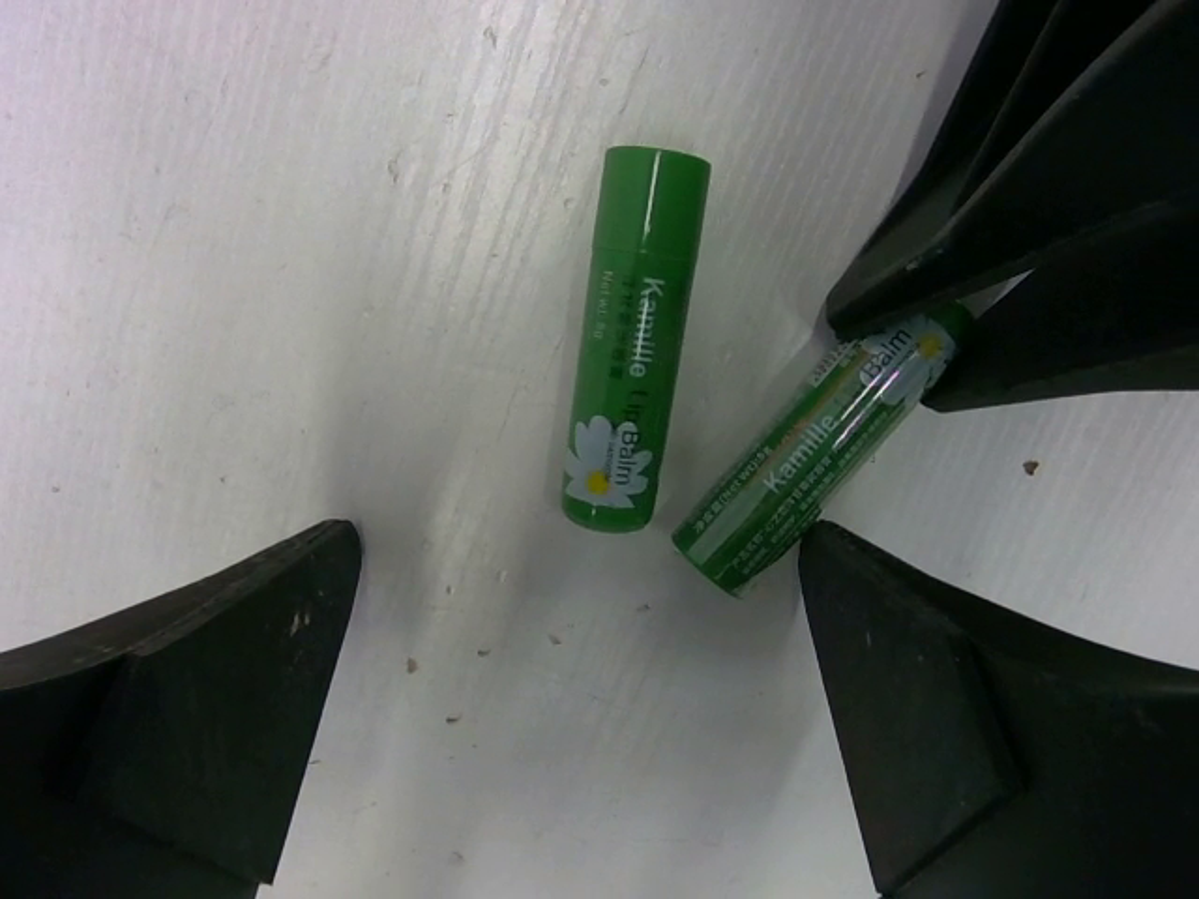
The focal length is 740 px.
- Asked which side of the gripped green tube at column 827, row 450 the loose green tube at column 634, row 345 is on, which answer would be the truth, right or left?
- Left.
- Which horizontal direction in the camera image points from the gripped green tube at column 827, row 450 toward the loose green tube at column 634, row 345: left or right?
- Left.
